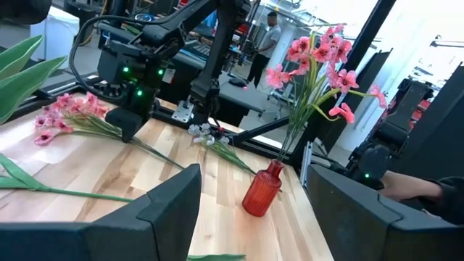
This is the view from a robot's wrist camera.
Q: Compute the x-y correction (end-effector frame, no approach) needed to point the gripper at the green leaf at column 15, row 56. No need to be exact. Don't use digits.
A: Seventeen centimetres to the left and five centimetres up
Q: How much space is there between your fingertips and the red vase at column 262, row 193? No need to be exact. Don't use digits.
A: Forty centimetres
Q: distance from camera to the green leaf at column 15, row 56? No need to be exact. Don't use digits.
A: Sixteen centimetres
